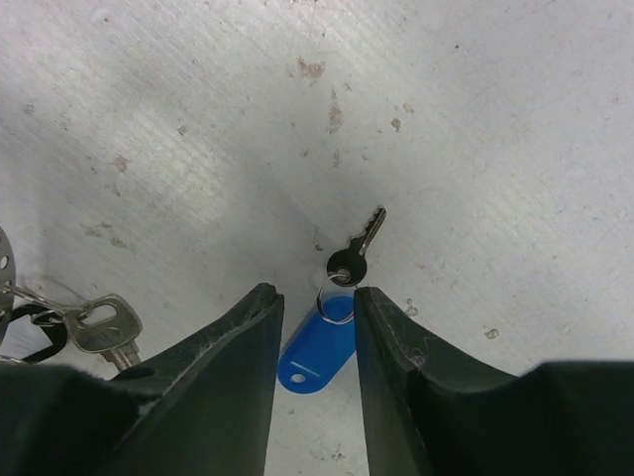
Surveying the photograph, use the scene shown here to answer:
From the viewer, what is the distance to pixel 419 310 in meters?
0.17

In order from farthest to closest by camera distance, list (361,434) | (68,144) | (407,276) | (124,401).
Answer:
(361,434), (407,276), (68,144), (124,401)

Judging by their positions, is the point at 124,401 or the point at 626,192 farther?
the point at 626,192

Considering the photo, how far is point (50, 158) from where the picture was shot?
0.14 metres

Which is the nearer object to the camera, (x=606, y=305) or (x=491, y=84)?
(x=491, y=84)

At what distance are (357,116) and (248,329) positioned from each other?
0.261 ft

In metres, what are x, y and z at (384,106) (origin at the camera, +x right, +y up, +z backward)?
(0.022, 0.043, -0.139)

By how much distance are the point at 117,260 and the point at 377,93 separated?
0.349 ft

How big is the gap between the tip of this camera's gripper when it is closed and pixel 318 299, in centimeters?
1.4

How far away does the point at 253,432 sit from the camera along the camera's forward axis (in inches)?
3.46

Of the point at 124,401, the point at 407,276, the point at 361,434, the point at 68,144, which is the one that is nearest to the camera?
the point at 124,401

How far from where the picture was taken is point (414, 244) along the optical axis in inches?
6.21

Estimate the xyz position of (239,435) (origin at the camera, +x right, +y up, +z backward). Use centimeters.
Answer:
(-1.4, -3.5, -7.5)

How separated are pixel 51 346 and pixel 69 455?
155 millimetres

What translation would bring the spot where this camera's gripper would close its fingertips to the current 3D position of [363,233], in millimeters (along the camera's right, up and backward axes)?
(17, 20, -5)

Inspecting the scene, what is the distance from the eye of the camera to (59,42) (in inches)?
5.01

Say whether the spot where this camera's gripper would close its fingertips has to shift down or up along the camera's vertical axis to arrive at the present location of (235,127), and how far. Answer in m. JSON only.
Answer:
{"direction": "up", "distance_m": 0.054}

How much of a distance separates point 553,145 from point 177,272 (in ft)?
0.46

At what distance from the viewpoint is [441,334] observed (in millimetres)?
173

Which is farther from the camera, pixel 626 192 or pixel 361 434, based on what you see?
pixel 361 434

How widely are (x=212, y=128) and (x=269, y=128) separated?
0.060 ft

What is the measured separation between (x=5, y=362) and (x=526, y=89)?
21.0 cm

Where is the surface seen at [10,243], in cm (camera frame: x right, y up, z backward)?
(-10.5, -0.2, -14.8)

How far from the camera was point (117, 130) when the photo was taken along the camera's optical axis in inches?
5.39

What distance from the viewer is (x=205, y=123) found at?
13.8 cm

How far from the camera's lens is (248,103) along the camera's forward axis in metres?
0.14

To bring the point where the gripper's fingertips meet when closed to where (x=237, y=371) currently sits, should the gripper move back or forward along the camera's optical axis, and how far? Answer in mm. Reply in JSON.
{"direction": "back", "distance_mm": 72}
